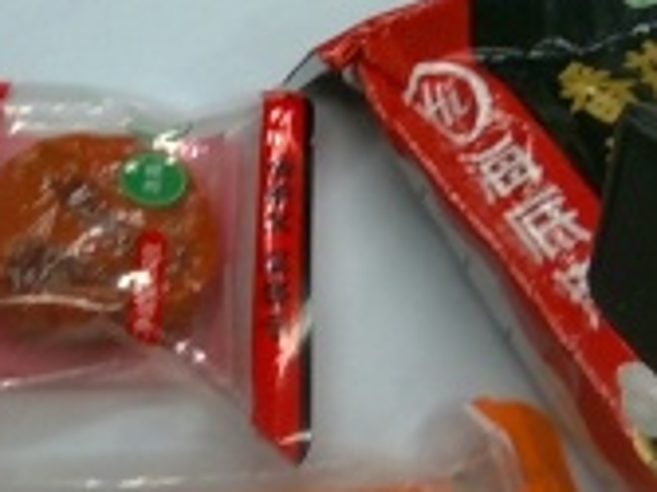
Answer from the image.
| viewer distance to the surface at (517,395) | 22.5 cm. |
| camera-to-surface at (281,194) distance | 22.5 cm. |
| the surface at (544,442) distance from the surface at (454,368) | 2.9 cm. |
